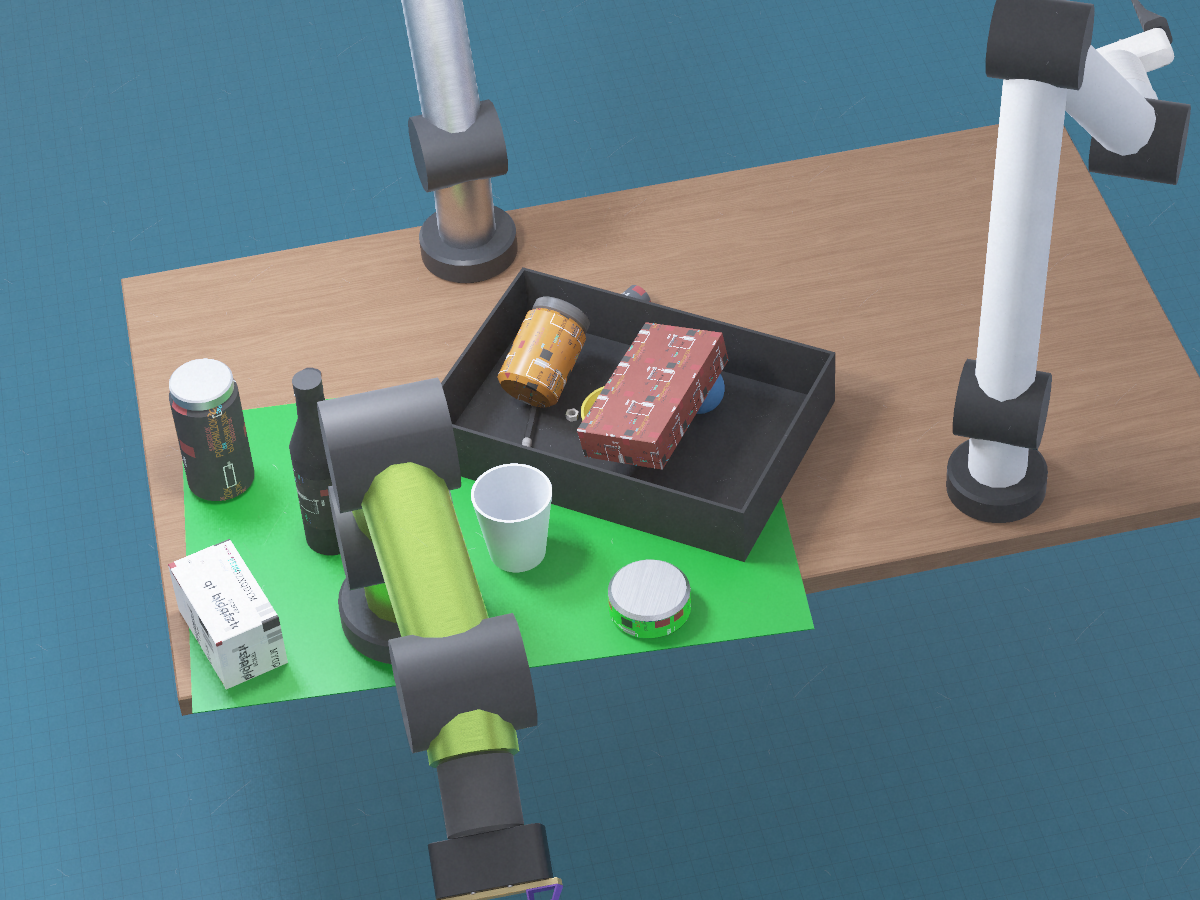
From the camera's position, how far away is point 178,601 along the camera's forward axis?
2.853m

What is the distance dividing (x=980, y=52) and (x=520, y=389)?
69.24 inches

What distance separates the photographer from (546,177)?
433.4 cm

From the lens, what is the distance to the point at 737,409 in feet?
9.965

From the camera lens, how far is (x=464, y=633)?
2.476 meters

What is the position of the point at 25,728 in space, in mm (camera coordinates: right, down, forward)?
(-753, 365, 3595)

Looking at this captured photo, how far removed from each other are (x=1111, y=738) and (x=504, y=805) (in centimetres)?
128.3

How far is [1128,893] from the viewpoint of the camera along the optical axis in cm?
332.7

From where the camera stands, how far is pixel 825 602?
368.0 cm

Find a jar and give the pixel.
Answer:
[544,352]

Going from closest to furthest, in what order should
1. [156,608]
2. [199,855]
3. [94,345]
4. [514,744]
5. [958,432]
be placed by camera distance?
[514,744]
[958,432]
[199,855]
[156,608]
[94,345]

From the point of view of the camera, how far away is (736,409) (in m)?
3.038

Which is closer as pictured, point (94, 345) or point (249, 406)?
point (249, 406)

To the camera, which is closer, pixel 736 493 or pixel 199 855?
pixel 736 493

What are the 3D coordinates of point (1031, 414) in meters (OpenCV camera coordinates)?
(0.441, -0.036, 2.801)

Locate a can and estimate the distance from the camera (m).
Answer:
[649, 599], 2.804 m

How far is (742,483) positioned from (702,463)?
0.174 feet

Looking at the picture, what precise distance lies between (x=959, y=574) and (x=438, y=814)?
78.6 cm

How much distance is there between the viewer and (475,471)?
2.973m
